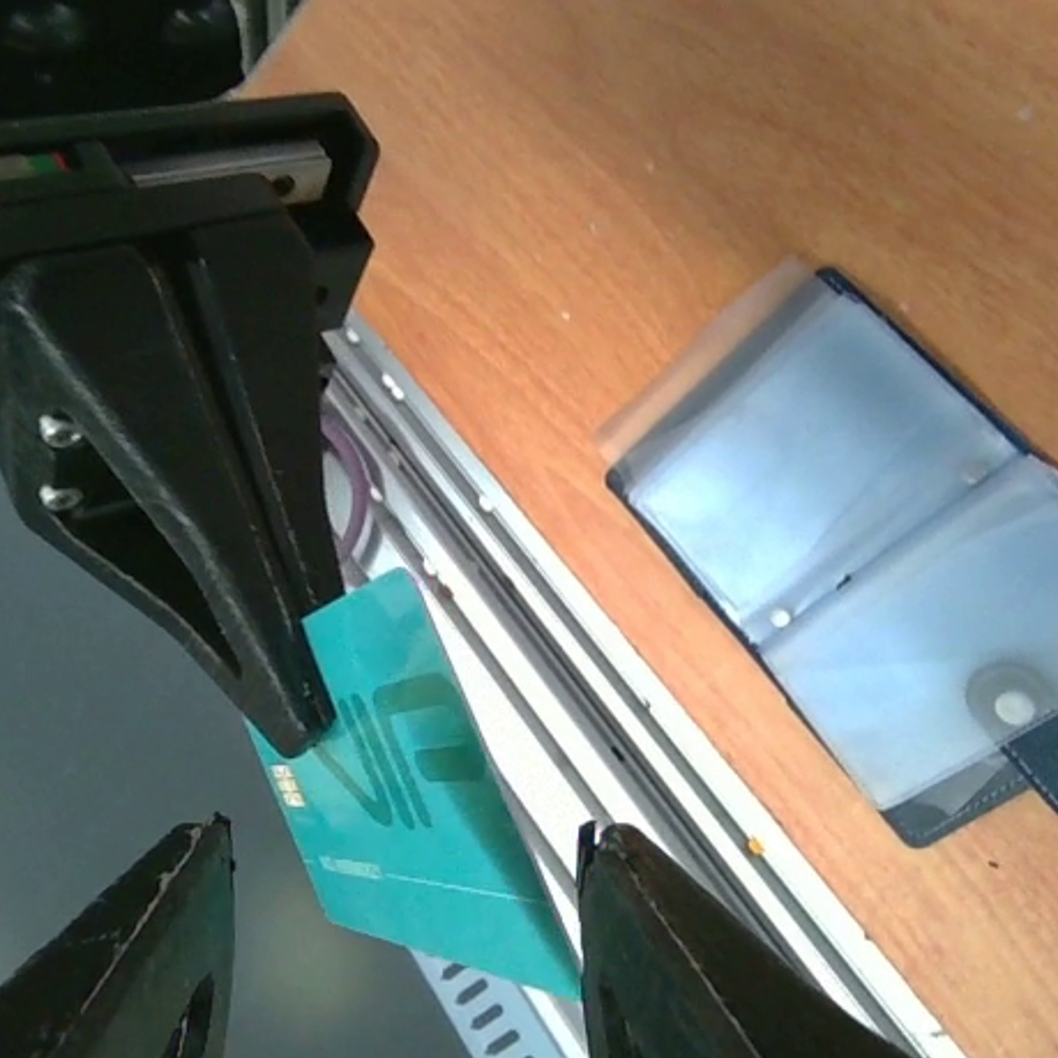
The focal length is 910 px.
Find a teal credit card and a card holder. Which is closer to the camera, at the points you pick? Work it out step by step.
Teal credit card: pixel (413, 851), depth ≈ 12.8 cm
Card holder: pixel (936, 598), depth ≈ 26.6 cm
Depths: 12.8 < 26.6
Answer: teal credit card
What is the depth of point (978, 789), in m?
0.262
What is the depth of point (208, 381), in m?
0.139
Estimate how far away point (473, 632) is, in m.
0.379
